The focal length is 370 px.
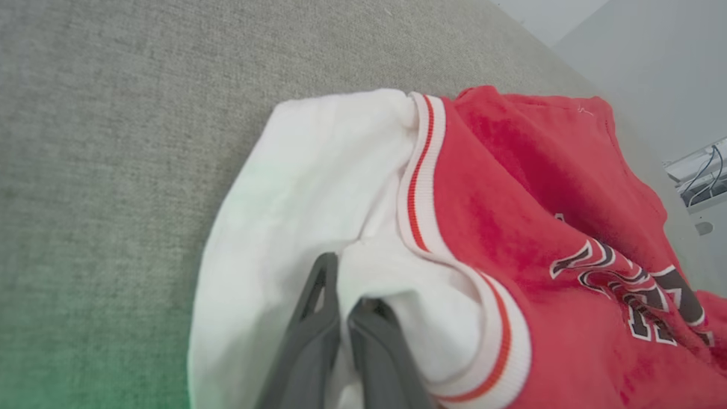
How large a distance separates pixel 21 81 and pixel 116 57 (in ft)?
0.092

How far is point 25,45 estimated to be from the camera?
10.3 centimetres

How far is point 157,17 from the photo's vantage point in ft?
0.436

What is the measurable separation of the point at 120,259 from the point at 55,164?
1.26 inches

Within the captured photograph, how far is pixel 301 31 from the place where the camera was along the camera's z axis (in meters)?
0.172

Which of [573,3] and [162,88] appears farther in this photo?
[573,3]

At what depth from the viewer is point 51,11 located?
0.112 m

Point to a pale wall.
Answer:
(694, 19)

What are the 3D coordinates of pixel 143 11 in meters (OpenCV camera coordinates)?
(-0.082, -0.072, 0.131)

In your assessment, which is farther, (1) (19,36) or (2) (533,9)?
(2) (533,9)

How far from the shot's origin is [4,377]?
73 mm

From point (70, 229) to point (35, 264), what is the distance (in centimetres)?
1.1

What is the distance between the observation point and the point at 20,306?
0.260ft

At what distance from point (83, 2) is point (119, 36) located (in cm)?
1.8

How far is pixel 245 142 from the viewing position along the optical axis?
0.419 ft

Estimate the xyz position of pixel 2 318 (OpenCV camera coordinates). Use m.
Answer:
(-0.081, 0.026, 0.077)

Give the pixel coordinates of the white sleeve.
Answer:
(321, 191)

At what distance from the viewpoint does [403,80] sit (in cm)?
19.8

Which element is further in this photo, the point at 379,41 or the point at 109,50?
the point at 379,41
